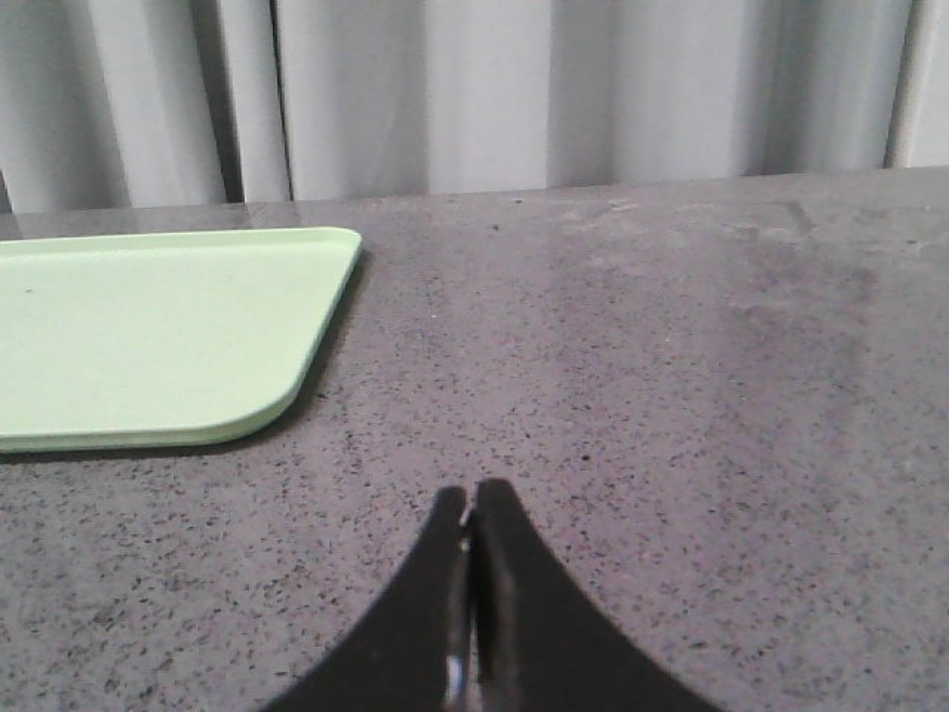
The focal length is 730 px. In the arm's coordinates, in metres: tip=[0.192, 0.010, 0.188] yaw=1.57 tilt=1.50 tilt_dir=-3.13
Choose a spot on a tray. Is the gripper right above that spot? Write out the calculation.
Tray: at (169, 337)
Spot straight below the gripper: below the picture
Offset right in the picture ≈ -0.173 m
Offset up in the picture ≈ 0.262 m
Picture right, in the arm's axes = (cos(yaw), sin(yaw)) = (cos(1.57), sin(1.57)) = (0.001, 1.000)
Picture up, in the arm's axes = (-sin(yaw), cos(yaw)) = (-1.000, 0.001)
Move = offset right × picture right + offset up × picture up = -0.173 × (0.001, 1.000) + 0.262 × (-1.000, 0.001) = (-0.262, -0.173) m
New position = tip + move = (0.192, 0.010) + (-0.262, -0.173) = (-0.070, -0.163) m
Length of the move = √((-0.262)² + (-0.173)²) = 0.314 m
Lined up (within 0.02 m)? 0.314 ≥ 0.02, so no
